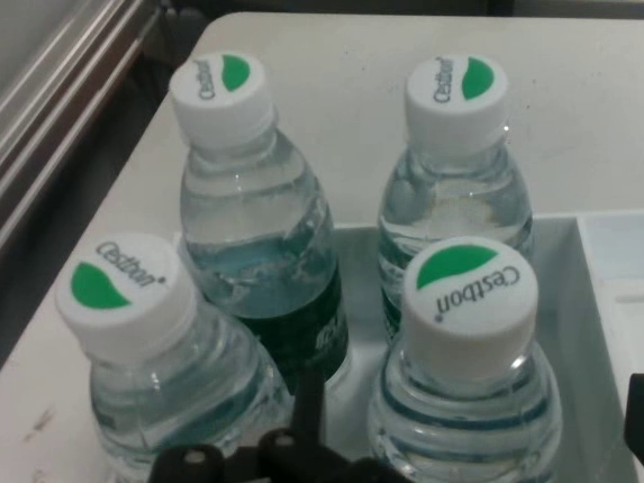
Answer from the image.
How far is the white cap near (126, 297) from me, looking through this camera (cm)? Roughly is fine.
16
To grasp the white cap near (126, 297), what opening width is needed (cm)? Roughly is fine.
3
